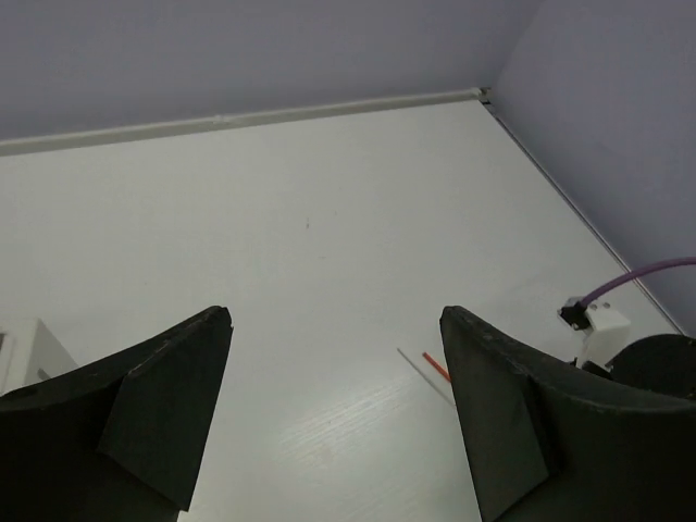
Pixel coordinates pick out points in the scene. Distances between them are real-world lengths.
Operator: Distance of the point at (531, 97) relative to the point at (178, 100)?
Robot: About 61.6 centimetres, straight-line.
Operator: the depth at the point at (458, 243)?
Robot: Approximately 60.0 centimetres.
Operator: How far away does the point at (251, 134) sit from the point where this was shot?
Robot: Somewhere near 61.4 centimetres.
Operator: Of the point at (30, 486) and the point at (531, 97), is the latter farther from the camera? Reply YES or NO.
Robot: YES.
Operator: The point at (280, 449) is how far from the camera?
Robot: 39.8 centimetres from the camera.
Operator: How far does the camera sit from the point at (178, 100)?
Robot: About 58.0 centimetres.
